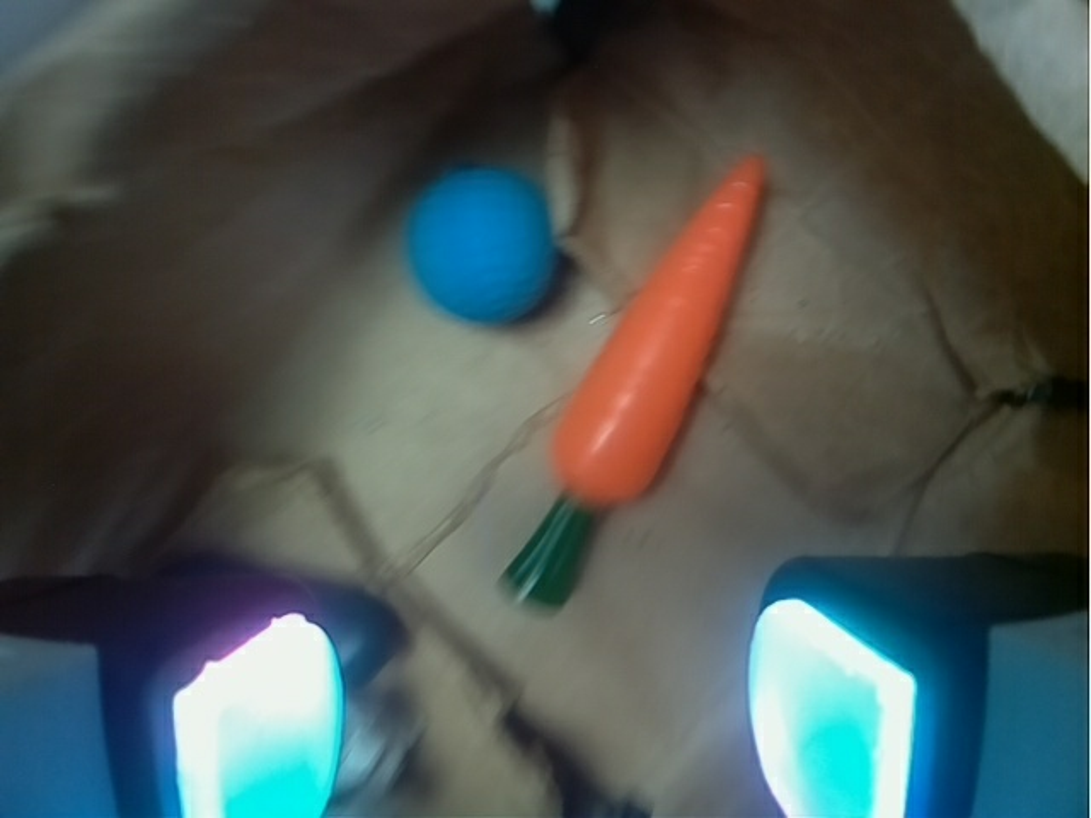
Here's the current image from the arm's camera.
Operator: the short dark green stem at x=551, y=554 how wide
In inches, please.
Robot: 0.6in
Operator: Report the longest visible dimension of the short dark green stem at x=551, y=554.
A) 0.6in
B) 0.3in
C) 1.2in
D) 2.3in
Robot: C) 1.2in
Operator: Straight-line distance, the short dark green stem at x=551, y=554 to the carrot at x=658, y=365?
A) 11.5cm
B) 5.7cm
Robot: B) 5.7cm
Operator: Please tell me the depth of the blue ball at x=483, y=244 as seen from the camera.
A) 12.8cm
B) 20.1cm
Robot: A) 12.8cm
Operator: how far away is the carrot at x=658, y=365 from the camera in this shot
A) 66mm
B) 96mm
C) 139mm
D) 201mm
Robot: C) 139mm
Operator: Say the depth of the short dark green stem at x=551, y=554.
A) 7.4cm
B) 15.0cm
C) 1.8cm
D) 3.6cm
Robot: B) 15.0cm
